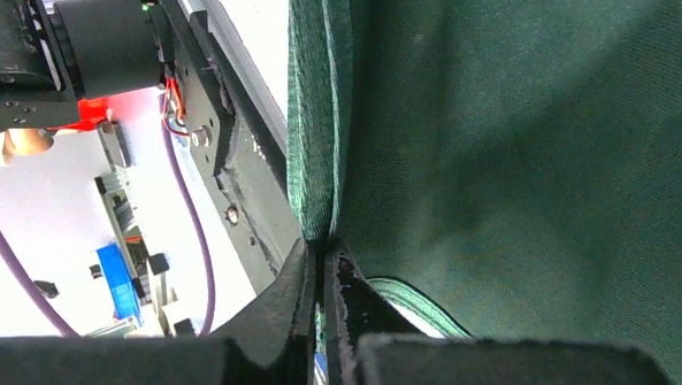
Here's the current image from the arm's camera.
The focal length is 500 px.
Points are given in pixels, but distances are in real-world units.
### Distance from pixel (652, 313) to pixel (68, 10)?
Around 31.9 cm.

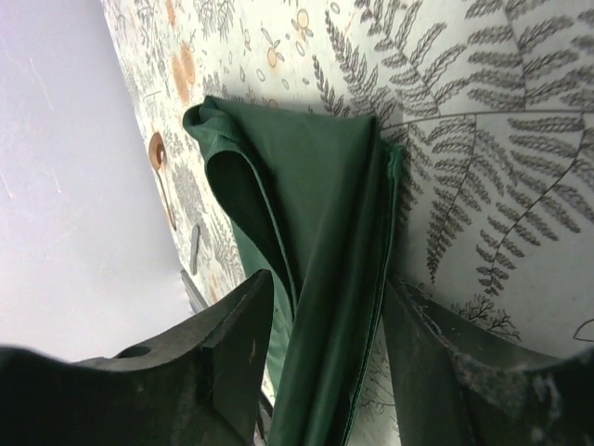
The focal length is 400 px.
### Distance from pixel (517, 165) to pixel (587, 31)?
Around 3.0 cm.

